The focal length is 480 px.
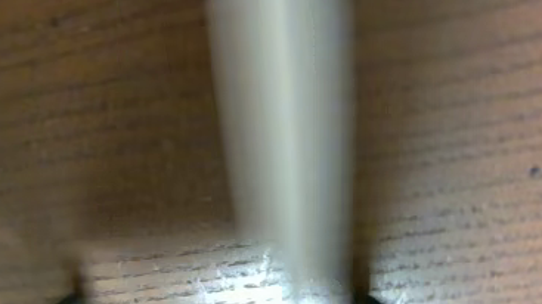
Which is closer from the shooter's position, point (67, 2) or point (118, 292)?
point (67, 2)

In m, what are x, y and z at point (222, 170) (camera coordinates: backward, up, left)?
(-0.084, -0.003, 0.009)

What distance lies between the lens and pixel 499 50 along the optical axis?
80 millimetres

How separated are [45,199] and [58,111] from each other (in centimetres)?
1.7

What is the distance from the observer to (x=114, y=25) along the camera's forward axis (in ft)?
0.238

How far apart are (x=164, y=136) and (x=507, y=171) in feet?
0.197

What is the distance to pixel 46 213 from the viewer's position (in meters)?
0.084

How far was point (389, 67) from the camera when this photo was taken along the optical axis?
79mm

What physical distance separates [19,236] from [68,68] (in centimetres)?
3.4

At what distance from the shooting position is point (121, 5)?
0.072 meters

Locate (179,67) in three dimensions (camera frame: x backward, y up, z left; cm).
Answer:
(-7.6, 1.4, 1.5)

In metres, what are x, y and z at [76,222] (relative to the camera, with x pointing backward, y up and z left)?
(-0.085, -0.013, 0.036)

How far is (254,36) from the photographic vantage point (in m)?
0.075

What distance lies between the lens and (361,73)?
79 millimetres

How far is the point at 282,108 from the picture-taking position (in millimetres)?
80

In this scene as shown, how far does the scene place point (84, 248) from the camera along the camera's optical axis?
87 mm

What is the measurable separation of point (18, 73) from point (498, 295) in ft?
0.321

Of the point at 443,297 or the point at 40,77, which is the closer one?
the point at 40,77

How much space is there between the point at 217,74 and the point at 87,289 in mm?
50

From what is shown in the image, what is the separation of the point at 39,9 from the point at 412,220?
0.073 metres
